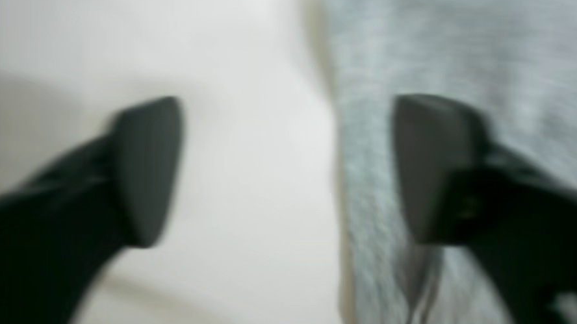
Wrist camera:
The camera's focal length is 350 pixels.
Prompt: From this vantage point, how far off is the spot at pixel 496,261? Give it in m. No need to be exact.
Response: 0.07 meters.

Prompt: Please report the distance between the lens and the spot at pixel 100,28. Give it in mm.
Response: 242 millimeters.

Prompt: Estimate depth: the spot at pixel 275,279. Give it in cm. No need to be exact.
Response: 21 centimeters.

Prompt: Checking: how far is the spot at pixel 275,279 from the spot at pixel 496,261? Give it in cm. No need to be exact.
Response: 15 centimeters.

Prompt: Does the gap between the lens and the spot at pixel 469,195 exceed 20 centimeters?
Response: Nope.

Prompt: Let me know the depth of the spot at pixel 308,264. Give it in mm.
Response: 204 millimeters.

